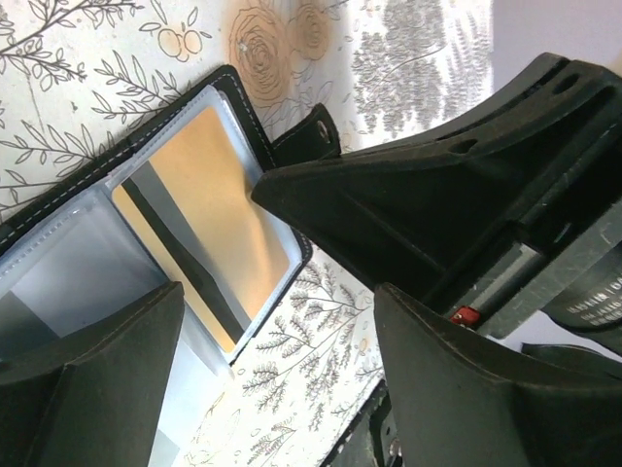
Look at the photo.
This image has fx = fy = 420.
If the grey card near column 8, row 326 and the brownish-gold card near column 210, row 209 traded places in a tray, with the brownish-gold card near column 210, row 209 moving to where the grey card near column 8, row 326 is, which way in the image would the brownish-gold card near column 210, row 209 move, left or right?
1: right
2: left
2
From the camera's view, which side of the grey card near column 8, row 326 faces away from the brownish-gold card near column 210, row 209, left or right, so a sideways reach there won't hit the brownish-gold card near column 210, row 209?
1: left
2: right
1
